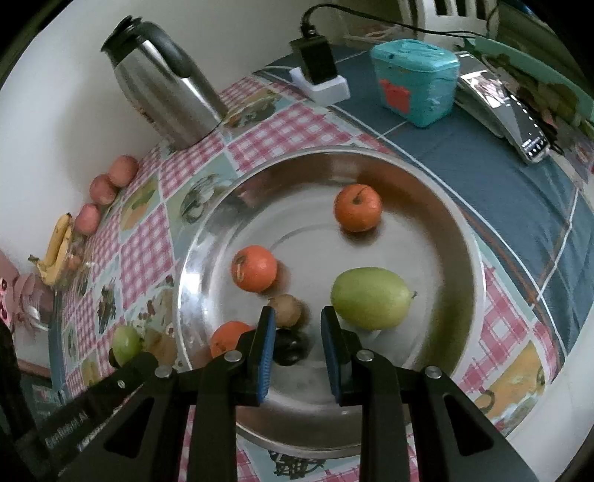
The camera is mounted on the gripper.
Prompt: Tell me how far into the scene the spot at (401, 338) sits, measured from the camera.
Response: Estimated at 13.6 centimetres.

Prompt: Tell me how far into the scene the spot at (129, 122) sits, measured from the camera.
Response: Estimated at 33.7 centimetres.

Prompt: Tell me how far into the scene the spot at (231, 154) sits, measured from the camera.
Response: Estimated at 27.1 centimetres.

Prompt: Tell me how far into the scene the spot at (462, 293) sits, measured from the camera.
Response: Estimated at 11.3 centimetres.

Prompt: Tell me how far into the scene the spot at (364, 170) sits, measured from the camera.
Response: Estimated at 17.0 centimetres.

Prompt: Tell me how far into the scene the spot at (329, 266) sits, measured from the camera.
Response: Estimated at 17.5 centimetres.

